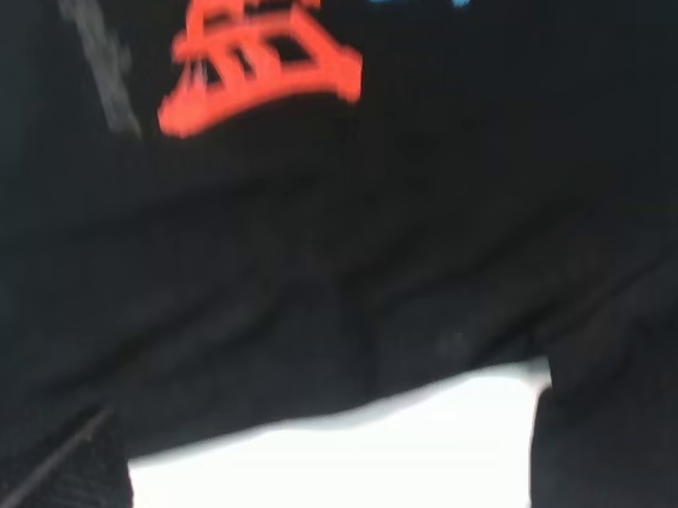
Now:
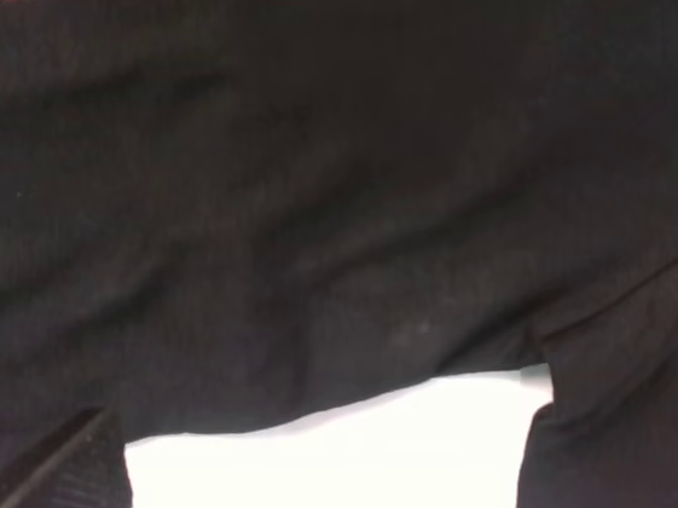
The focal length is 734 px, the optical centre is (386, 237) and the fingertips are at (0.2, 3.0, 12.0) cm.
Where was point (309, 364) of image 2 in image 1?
[376, 363]
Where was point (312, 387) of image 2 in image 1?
[379, 381]
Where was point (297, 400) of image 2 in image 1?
[369, 391]
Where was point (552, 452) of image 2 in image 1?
[553, 425]
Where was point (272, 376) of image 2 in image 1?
[351, 375]
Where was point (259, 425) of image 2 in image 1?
[341, 410]
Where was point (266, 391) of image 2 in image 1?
[347, 385]
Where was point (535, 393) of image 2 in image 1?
[539, 377]
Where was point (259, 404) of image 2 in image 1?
[341, 395]
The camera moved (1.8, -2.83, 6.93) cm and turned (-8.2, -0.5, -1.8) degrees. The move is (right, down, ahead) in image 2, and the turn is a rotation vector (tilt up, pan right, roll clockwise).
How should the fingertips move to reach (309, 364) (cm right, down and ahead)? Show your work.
Match in image 1: (376, 363)
Lens distortion: small
Corrected for the turn = (376, 363) rotated by (8.2, 0.5, 1.8) degrees = (380, 256)
Disparity in y = 256 - 364 = -108 px
Pixels from centre = 256 - 237 = 19 px
Depth = (focal length · move down - pixels from centre · move ahead) / disparity = (734 · (-2.83) - 19 · 6.93) / (-108) = (-2077.22 - 131.67) / (-108) = -2208.89 / (-108) = 20.5 cm
Right of the camera = (x - centre x) · depth / focal length = (309 - 386) · 20.5 / 734 = -2.2 cm
Down from the camera = (y - centre y) · depth / focal length = (364 - 237) · 20.5 / 734 = 3.5 cm
From the fingertips = (right, down, depth) - fingertips = (-2.2, 3.5, 20.5) - (0.2, 3.0, 12.0) = (-2.4, 0.5, 8.5) cm
Between the fingers? no
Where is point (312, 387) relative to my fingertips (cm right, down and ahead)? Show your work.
Match in image 1: (379, 381)
Lens distortion: small
Corrected for the turn = (379, 381) rotated by (8.2, 0.5, 1.8) degrees = (383, 274)
Disparity in y = 274 - 387 = -113 px
Pixels from centre = 274 - 237 = 37 px
Depth = (focal length · move down - pixels from centre · move ahead) / disparity = (734 · (-2.83) - 37 · 6.93) / (-113) = (-2077.22 - 256.41) / (-113) = -2333.63 / (-113) = 20.7 cm
Right of the camera = (x - centre x) · depth / focal length = (312 - 386) · 20.7 / 734 = -2.1 cm
Down from the camera = (y - centre y) · depth / focal length = (387 - 237) · 20.7 / 734 = 4.2 cm
From the fingertips = (right, down, depth) - fingertips = (-2.1, 4.2, 20.7) - (0.2, 3.0, 12.0) = (-2.3, 1.2, 8.7) cm
Between the fingers? no
